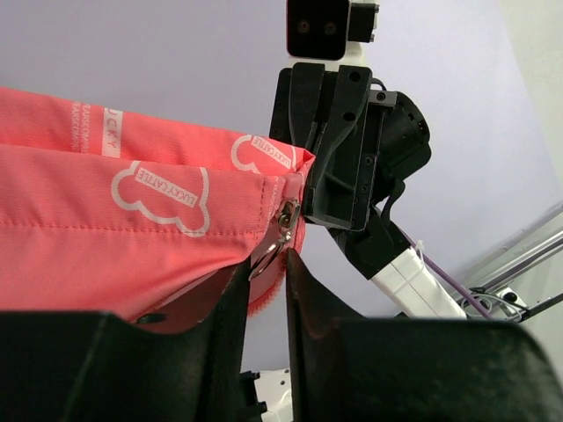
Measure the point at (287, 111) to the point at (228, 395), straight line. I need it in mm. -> 162 millimetres.
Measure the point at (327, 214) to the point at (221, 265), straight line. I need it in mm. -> 91 millimetres.
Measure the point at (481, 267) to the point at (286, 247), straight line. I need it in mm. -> 840 millimetres.
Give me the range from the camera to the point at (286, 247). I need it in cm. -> 14.1 centimetres.
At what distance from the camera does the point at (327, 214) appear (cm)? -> 20.1 centimetres.
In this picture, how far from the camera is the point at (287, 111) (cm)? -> 20.7 centimetres.
